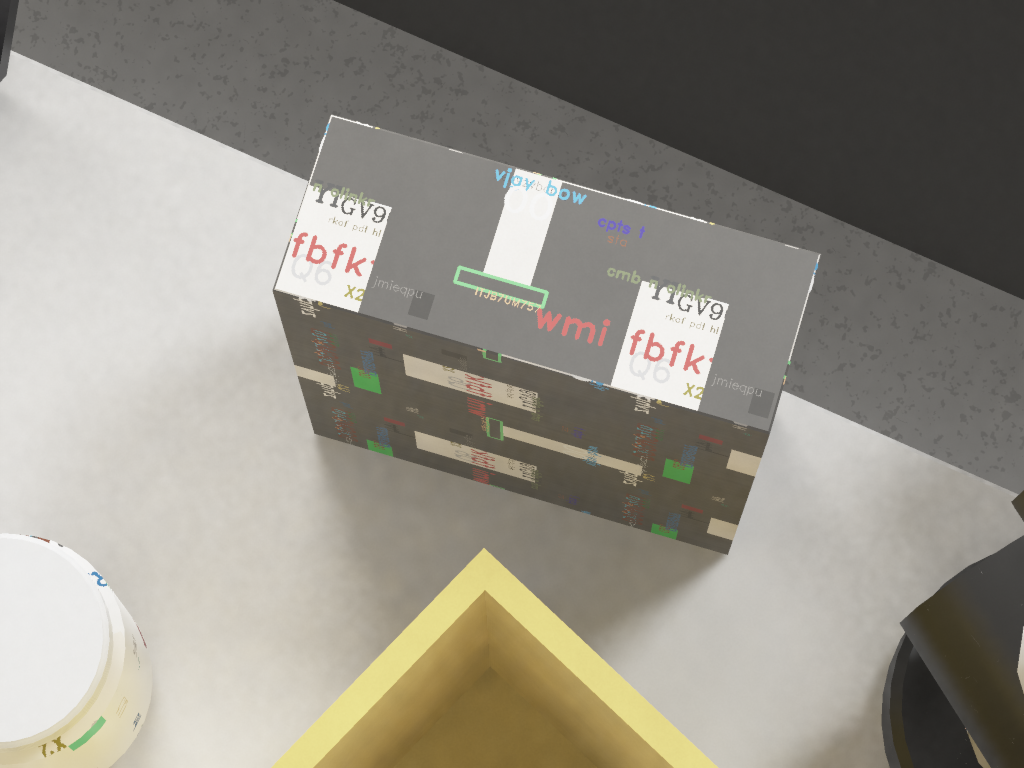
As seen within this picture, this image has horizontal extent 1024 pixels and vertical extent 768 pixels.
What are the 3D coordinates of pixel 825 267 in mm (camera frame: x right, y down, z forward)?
(190, -71, 1861)

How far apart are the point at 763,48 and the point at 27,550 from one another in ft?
2.295

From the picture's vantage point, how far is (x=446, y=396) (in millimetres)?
1068

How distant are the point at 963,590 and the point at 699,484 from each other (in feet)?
0.342

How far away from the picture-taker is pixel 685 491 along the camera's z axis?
3.610 feet

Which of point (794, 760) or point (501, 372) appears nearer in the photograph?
point (501, 372)

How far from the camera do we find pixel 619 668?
1.176m

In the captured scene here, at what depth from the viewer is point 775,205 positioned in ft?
6.138

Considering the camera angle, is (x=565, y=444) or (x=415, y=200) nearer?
(x=415, y=200)

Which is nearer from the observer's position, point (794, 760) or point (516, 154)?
point (794, 760)

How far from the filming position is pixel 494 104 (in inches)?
74.29

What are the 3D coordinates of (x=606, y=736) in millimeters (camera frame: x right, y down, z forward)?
(33, 122, 1068)

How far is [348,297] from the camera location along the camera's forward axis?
995mm

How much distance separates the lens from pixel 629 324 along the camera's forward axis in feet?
3.256

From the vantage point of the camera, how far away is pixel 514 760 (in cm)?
116.5

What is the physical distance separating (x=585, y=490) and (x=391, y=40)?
796 mm

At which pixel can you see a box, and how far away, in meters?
(538, 332), 0.992 meters
